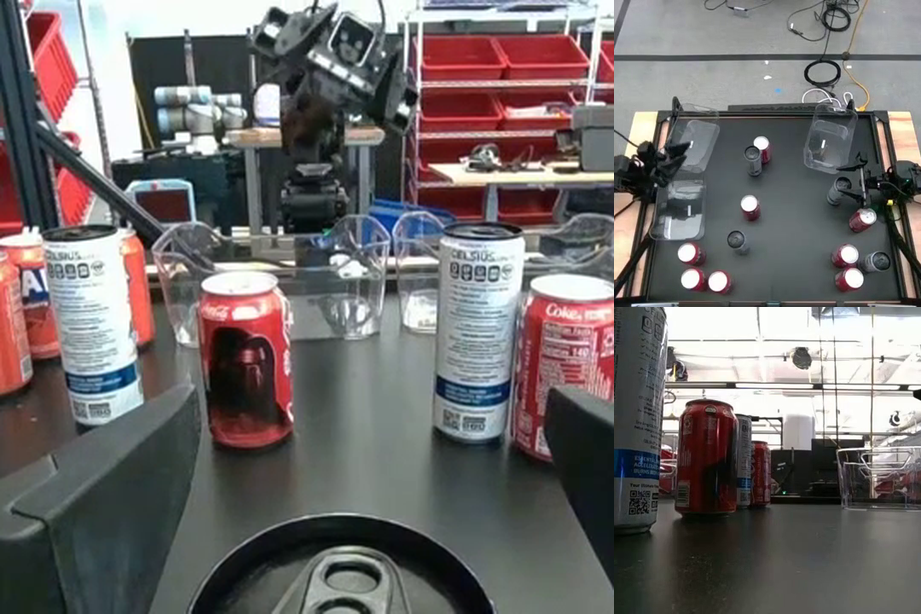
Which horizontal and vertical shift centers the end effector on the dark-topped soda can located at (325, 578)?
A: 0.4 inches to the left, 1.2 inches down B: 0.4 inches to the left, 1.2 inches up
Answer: A: 0.4 inches to the left, 1.2 inches down
